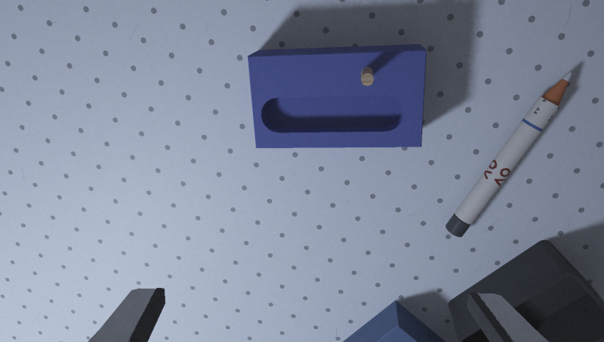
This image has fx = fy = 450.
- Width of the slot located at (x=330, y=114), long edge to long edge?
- Approx. 0.024 m.
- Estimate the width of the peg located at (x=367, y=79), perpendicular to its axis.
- Approx. 0.007 m.
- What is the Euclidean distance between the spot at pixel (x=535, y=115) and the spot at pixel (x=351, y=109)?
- Approx. 0.121 m.
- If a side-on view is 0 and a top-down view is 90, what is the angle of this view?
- Approx. 67°.
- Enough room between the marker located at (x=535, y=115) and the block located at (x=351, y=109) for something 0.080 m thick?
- No.
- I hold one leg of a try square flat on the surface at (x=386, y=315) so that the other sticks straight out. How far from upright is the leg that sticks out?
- Approx. 90°.
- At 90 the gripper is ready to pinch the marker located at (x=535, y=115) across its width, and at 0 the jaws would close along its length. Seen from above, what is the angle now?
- Approx. 66°.
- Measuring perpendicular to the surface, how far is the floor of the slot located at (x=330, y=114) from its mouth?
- Approx. 0.011 m.
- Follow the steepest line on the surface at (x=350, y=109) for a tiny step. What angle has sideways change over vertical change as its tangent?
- Approx. 90°.
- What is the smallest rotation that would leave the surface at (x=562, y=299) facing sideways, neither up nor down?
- Approx. 90°.
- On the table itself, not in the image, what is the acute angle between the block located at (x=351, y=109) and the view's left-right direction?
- Approx. 3°.
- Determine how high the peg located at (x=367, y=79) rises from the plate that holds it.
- Approx. 0.023 m.
